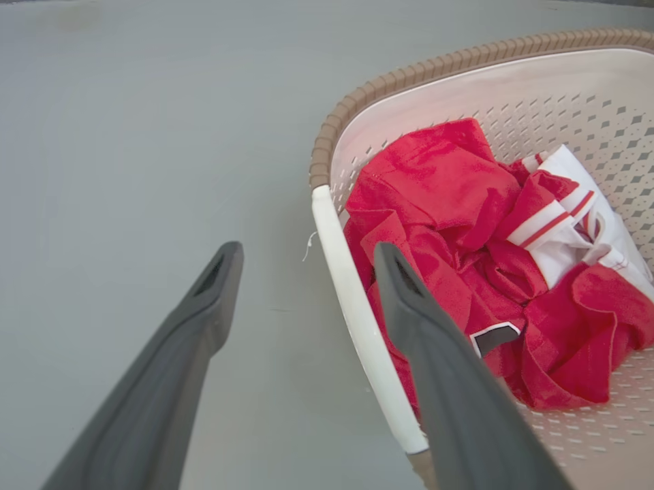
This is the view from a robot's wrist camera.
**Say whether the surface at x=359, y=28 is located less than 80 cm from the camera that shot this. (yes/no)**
yes

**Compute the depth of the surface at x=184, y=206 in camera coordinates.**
30.4 cm

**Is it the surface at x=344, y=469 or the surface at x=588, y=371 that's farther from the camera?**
the surface at x=344, y=469

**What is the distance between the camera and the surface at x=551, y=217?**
23.1 cm

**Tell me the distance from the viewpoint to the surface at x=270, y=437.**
25.3 cm

